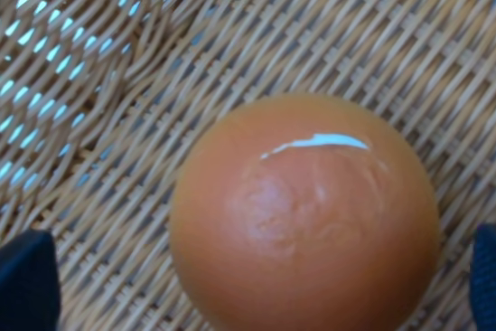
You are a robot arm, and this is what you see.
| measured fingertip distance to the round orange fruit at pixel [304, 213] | 0.016 metres |
